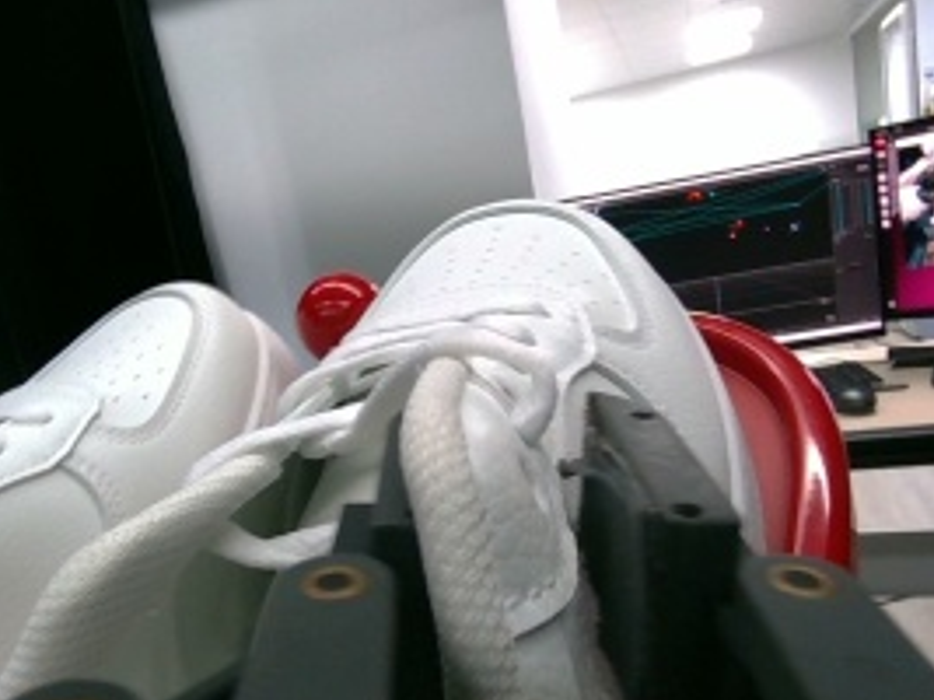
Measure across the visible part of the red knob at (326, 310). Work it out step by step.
Real size ≈ 2.9 cm
Endpoints: (301, 341), (355, 276)
Size in the image = √((355 - 301)² + (341 - 276)²) = 85 px
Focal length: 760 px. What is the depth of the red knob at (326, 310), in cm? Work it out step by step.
Depth = focal length × real size / size in the image = 760 × 2.9 / 85 = 25.9 cm
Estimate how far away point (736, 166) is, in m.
1.443
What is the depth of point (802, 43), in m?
4.142
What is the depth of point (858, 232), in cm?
143.9
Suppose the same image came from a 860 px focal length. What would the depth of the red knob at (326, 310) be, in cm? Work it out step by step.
Depth = focal length × real size / size in the image = 860 × 2.9 / 85 = 29.3 cm
